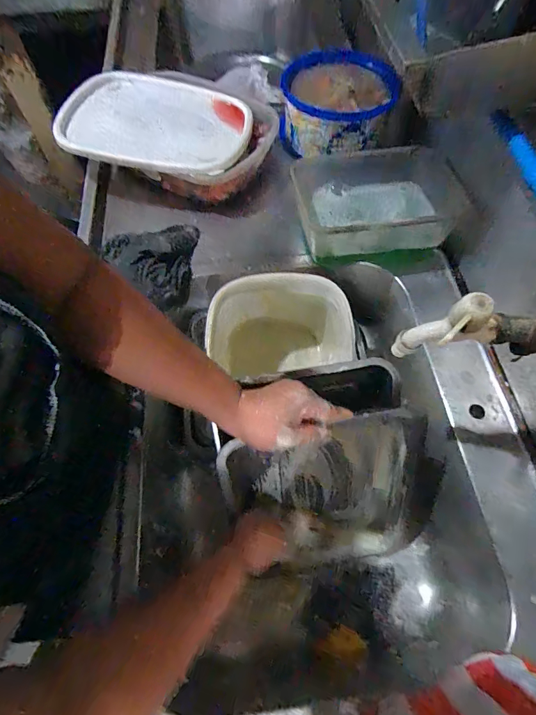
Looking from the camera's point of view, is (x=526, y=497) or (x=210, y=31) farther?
(x=210, y=31)

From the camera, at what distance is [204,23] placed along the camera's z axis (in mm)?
1094

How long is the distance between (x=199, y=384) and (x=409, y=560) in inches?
18.28

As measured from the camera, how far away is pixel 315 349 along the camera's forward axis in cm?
73.5

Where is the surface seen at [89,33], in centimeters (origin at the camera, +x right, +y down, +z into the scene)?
(-58.2, -105.4, 121.9)

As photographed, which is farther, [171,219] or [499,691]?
[171,219]

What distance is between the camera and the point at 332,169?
2.437ft

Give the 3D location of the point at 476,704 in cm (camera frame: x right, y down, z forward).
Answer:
(16.3, 27.1, 29.3)

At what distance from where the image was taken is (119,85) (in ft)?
2.38

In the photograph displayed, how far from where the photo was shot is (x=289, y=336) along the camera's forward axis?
0.74 metres

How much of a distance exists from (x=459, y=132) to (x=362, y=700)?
2.534 feet

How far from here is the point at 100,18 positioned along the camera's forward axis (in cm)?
119.3

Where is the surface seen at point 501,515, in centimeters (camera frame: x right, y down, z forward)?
(28.9, 19.5, 46.3)

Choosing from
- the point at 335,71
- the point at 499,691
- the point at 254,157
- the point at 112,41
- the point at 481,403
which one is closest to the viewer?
the point at 499,691

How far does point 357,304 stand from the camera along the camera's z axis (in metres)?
0.72

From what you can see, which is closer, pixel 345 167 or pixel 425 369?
pixel 425 369

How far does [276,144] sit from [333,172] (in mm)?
134

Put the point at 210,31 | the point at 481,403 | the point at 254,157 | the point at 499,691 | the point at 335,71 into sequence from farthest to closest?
the point at 210,31 → the point at 335,71 → the point at 254,157 → the point at 481,403 → the point at 499,691

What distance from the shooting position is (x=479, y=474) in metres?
0.49

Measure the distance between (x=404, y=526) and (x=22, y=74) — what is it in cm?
174.3

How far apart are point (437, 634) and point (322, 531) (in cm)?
20.3

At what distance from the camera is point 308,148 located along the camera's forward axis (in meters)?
0.74

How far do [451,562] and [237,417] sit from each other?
1.415 feet
